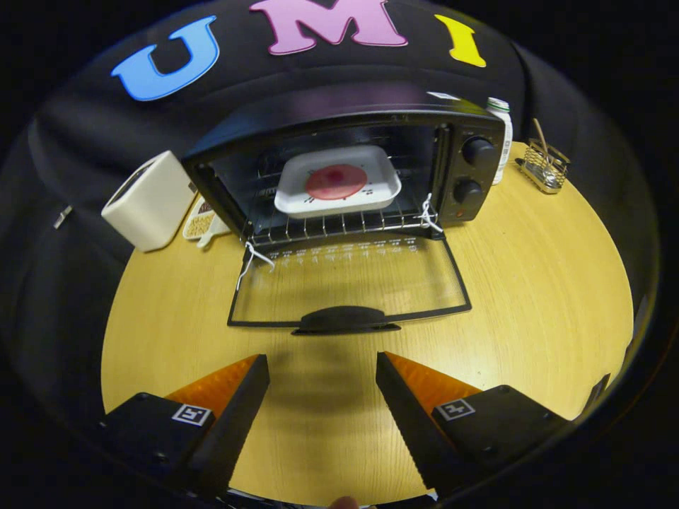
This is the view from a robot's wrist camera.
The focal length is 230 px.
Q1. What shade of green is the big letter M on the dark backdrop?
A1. It isn't green; the M is pink.

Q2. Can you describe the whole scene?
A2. A black toaster oven with its door folded down stands on a light wood-coloured table, and a white tray with a round red item sits inside. A cream box-shaped object and a small divided tray are to the left, while a white bottle and a small metal wire basket are to the right. Large colourful letters hang on the dark backdrop behind, and two black and orange gripper fingers reach in from the bottom.

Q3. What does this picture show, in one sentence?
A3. A wide-angle view from a gripper shows an open black toaster oven on a wooden-looking table, with a white tray holding something round and red inside it.

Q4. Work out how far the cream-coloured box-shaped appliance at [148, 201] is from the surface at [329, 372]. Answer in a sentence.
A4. The surface at [329, 372] lies at a distance from the cream-coloured box-shaped appliance at [148, 201] of about 47.6 cm.

